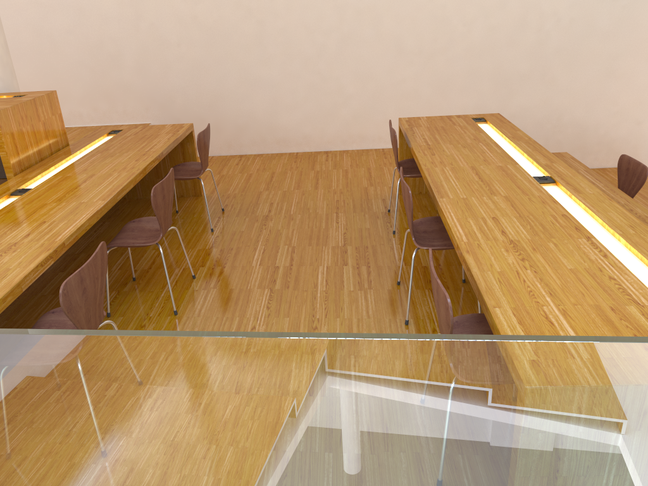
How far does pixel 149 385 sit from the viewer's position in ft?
4.68

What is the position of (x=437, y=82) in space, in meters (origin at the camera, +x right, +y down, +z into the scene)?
(1.12, -1.58, 5.54)

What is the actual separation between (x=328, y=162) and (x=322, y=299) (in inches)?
105

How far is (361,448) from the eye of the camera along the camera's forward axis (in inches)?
56.8

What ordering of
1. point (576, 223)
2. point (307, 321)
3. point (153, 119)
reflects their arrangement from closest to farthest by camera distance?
1. point (576, 223)
2. point (307, 321)
3. point (153, 119)

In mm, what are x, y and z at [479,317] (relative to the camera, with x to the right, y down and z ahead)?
(569, 273, 2046)

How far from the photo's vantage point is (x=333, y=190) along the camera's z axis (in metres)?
4.67

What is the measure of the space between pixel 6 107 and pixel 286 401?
9.49ft

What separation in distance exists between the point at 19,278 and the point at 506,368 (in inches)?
68.1

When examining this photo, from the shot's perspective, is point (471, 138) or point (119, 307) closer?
point (119, 307)

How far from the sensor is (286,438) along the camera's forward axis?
1.45 metres

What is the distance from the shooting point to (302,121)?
18.8 feet

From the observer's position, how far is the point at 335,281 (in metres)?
3.20

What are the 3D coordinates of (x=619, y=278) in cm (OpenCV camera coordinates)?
(97, 12, 184)

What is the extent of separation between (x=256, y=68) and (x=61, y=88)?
78.3 inches

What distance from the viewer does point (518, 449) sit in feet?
4.57

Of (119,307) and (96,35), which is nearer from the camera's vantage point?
(119,307)

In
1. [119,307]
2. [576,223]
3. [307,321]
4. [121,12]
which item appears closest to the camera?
[576,223]

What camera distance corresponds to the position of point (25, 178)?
130 inches

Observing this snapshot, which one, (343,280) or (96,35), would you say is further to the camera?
(96,35)

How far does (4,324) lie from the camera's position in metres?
2.95

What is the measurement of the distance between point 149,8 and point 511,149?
377cm

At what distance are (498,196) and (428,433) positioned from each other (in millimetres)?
1487
